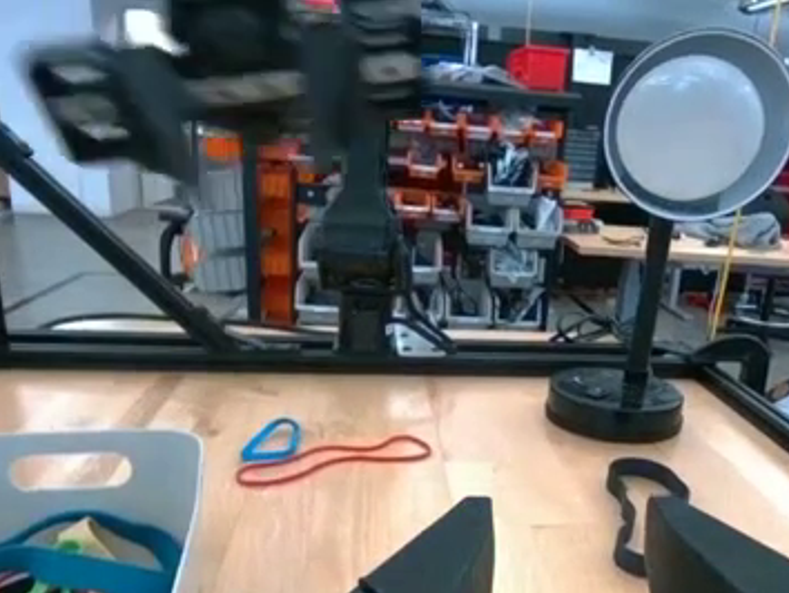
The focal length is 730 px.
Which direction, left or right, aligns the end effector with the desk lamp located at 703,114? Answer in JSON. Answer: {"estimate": "right"}
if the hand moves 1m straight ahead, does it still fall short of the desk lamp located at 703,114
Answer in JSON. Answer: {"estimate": false}
